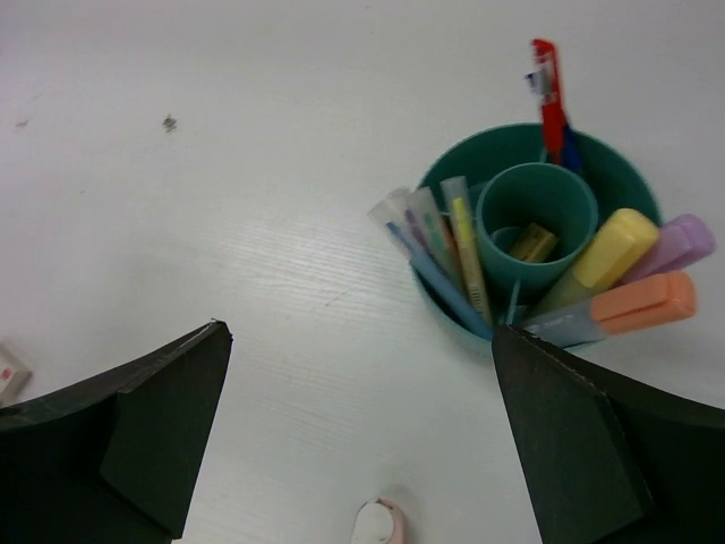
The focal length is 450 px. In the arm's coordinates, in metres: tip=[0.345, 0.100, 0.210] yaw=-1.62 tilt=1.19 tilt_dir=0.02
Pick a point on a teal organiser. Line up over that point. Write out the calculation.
Teal organiser: pixel (621, 179)
Going straight down, the gripper lands at: (411, 382)
Error right in the image ≈ 0.143 m
Error up in the image ≈ 0.114 m
Image right, in the arm's axes = (cos(yaw), sin(yaw)) = (cos(-1.62), sin(-1.62)) = (-0.049, -0.999)
Image up, in the arm's axes = (-sin(yaw), cos(yaw)) = (0.999, -0.049)
Move = error right × image right + error up × image up = 0.143 × (-0.049, -0.999) + 0.114 × (0.999, -0.049) = (0.107, -0.148) m
Target = tip + move = (0.345, 0.100) + (0.107, -0.148) = (0.452, -0.048) m
Distance to move = √(0.107² + (-0.148)²) = 0.183 m
Lined up before moving (within 0.02 m)? 0.183 ≥ 0.02, so no
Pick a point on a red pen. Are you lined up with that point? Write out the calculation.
Red pen: pixel (547, 91)
Going straight down, the gripper lands at: (411, 382)
Error right in the image ≈ 0.094 m
Error up in the image ≈ 0.147 m
Image right, in the arm's axes = (cos(yaw), sin(yaw)) = (cos(-1.62), sin(-1.62)) = (-0.049, -0.999)
Image up, in the arm's axes = (-sin(yaw), cos(yaw)) = (0.999, -0.049)
Move = error right × image right + error up × image up = 0.094 × (-0.049, -0.999) + 0.147 × (0.999, -0.049) = (0.142, -0.101) m
Target = tip + move = (0.345, 0.100) + (0.142, -0.101) = (0.487, -0.001) m
Distance to move = √(0.142² + (-0.101)²) = 0.174 m
Lined up (within 0.02 m)? 0.174 ≥ 0.02, so no
